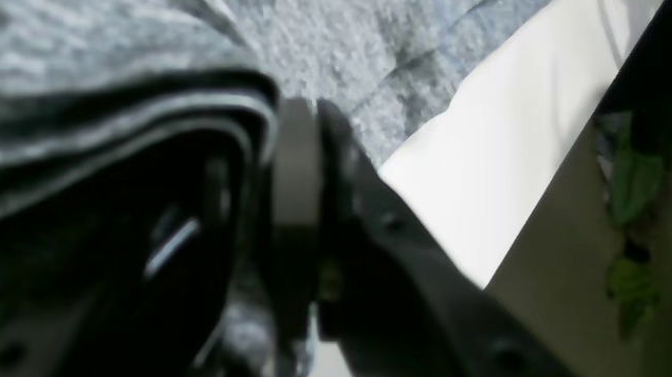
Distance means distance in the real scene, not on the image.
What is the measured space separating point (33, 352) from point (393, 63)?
179mm

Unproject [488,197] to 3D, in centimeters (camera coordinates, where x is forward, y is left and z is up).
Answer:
(27.7, -7.1, -0.4)

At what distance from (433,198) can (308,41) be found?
0.095 meters

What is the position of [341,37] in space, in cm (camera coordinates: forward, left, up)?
(19.8, -0.1, 5.3)

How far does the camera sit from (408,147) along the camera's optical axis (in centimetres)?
23.7

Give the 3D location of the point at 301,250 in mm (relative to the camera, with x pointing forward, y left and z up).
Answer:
(94, 6, -10)

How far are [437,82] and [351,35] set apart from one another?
1.96 inches

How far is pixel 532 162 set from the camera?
307mm

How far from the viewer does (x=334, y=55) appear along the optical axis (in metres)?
0.195

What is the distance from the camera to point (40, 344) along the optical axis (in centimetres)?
6.1

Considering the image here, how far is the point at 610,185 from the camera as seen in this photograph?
2555 millimetres

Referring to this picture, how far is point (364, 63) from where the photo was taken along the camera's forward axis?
206 millimetres

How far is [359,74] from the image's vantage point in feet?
0.667

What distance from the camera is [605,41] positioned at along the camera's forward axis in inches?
14.67

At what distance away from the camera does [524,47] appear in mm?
307
